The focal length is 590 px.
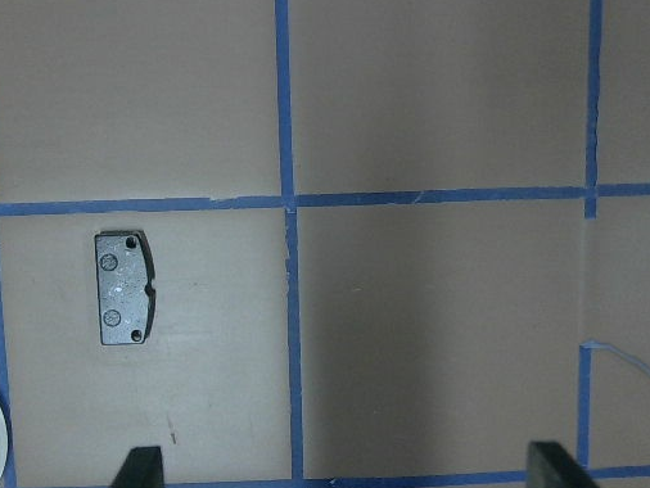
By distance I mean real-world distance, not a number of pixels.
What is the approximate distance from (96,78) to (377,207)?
24.1 cm

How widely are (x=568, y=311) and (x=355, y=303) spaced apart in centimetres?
17.6

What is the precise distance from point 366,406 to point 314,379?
0.05 metres

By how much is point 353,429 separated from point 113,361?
0.678ft

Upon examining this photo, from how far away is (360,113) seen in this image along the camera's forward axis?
0.47 meters

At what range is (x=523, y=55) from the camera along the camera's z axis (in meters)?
0.47

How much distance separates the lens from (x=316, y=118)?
467 mm

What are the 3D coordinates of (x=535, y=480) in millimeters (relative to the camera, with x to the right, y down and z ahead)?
(49, 56, 143)

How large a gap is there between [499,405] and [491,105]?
24.6cm

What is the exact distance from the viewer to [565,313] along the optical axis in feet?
1.64

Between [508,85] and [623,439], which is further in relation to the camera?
[623,439]

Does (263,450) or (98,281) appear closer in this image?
(98,281)

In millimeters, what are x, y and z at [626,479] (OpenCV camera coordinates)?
(257, 202, 521)

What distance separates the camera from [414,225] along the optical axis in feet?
1.58

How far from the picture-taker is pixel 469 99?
1.551 feet

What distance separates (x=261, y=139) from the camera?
1.529 ft

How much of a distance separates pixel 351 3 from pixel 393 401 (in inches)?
12.66

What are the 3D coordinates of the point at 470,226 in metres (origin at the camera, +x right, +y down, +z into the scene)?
(0.117, -0.014, 0.485)

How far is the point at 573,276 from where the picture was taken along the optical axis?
19.52 inches

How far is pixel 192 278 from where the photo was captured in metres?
0.48
